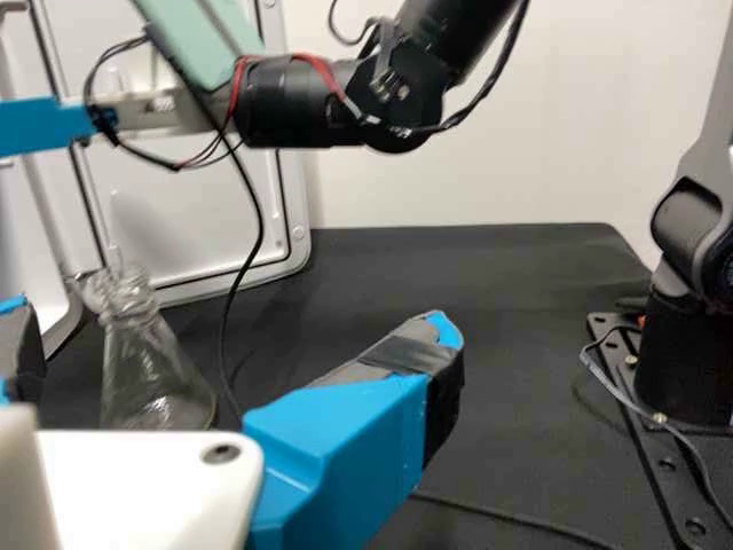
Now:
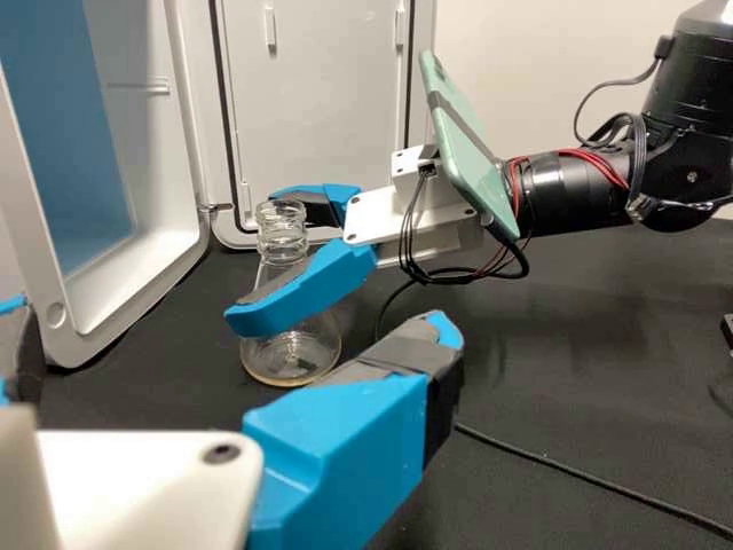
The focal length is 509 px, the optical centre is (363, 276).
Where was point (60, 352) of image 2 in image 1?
out of view
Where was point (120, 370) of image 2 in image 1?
out of view
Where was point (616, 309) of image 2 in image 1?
[492, 323]
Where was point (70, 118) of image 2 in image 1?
out of view
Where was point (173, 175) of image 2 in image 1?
[30, 248]
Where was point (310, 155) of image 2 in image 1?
[183, 208]
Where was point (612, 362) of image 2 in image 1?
[486, 377]
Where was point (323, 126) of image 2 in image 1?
[191, 179]
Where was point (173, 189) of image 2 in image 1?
[32, 262]
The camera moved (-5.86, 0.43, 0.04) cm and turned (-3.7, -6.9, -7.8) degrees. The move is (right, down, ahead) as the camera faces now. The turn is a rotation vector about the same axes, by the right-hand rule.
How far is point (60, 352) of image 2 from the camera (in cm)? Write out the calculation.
Same point in image 1: out of view, so can't triangulate
Depth ≈ 38.4 cm
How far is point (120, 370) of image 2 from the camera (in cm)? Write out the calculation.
Same point in image 1: out of view, so can't triangulate
Depth ≈ 41.0 cm
